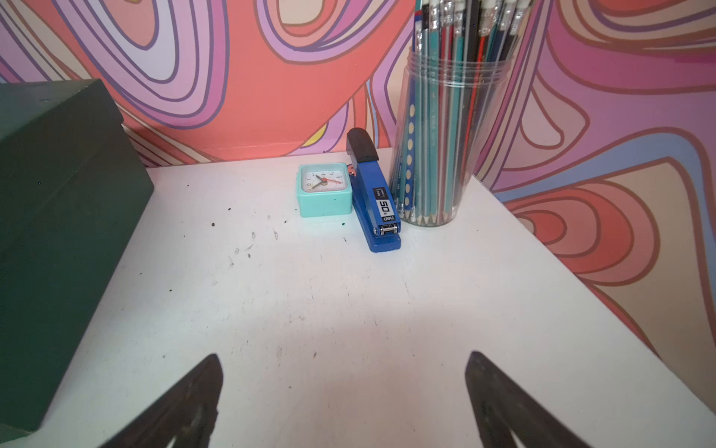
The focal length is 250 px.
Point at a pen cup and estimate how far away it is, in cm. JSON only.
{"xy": [451, 94], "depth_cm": 20.1}
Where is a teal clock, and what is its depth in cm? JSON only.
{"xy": [324, 192], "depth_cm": 28.1}
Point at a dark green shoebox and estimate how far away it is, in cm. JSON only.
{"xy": [75, 184], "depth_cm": 19.2}
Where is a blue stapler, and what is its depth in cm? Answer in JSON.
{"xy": [374, 204], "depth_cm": 25.7}
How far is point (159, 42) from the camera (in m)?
0.314
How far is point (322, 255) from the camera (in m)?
0.250
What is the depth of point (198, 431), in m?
0.081
